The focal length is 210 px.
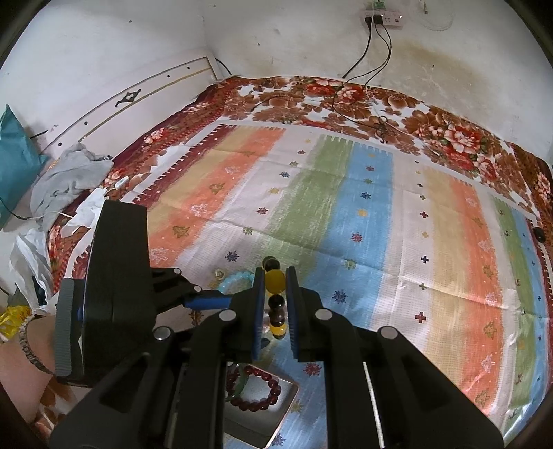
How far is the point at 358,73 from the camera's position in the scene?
30.03 inches

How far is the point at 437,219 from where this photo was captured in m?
0.38

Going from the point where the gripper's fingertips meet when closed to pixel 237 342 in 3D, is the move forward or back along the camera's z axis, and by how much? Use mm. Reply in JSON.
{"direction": "back", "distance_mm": 61}

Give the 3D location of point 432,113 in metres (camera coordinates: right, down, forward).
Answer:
(0.651, -0.462, 0.617)

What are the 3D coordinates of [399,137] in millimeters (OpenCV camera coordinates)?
(433, -301, 612)

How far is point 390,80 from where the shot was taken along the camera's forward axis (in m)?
0.71

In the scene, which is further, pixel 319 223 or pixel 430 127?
pixel 430 127

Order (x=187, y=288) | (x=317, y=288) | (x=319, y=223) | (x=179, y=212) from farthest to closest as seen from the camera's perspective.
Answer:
(x=179, y=212), (x=319, y=223), (x=317, y=288), (x=187, y=288)

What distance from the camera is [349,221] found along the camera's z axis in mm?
395

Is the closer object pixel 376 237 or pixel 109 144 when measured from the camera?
pixel 376 237

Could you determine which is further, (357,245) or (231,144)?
(231,144)

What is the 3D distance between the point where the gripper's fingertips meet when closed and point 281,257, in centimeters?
23.1

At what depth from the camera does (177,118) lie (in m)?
0.81

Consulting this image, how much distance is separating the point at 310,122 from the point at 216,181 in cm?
40.7

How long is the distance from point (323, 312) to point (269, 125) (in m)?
0.71

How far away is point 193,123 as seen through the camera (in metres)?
0.75

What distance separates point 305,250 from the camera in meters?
0.36

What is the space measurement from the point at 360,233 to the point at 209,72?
4.096ft

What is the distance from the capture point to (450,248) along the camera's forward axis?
329 mm

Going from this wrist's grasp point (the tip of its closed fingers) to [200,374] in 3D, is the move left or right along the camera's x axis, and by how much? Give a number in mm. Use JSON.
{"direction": "left", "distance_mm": 24}

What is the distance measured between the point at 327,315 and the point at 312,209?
35.5 centimetres

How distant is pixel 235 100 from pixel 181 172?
52.8 cm

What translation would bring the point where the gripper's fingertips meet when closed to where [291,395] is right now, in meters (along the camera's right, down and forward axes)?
(0.019, 0.189, 0.081)

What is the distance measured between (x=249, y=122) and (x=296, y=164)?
329 millimetres

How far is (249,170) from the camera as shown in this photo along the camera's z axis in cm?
51.7

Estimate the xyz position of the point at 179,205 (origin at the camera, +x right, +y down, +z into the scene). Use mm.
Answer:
(-225, -42, 458)

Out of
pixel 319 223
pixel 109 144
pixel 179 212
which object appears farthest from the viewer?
pixel 109 144
